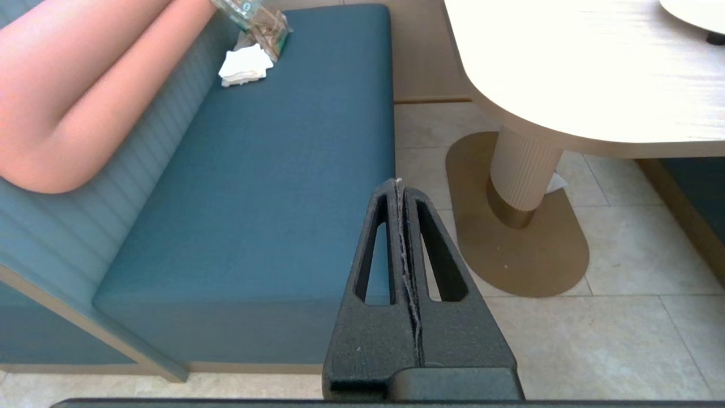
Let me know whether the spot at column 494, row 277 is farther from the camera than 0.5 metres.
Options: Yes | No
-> Yes
